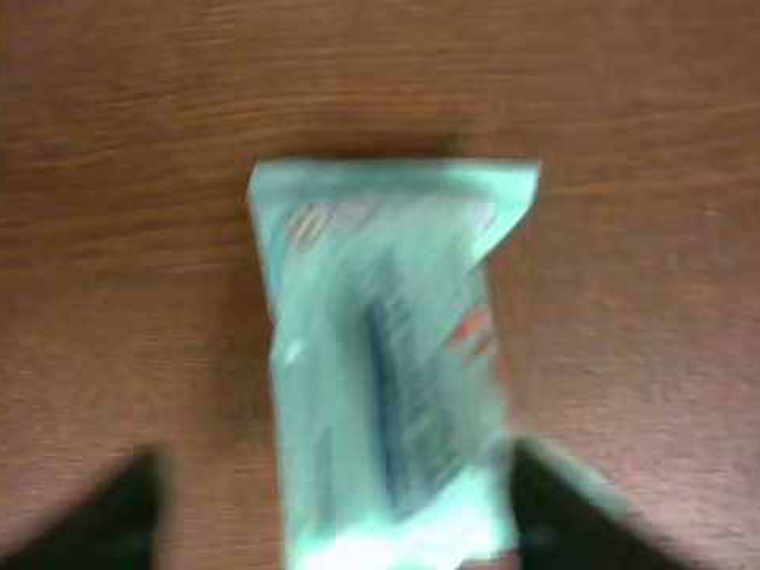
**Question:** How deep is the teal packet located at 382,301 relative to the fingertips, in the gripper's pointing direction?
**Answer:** In the gripper's forward direction, the gap from the tips to the teal packet located at 382,301 measures 37 mm.

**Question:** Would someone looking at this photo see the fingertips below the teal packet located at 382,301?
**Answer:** Yes.

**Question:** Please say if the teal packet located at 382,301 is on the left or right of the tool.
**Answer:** From the hand's current position, the teal packet located at 382,301 is to the right.

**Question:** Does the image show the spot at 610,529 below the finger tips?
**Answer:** Yes.

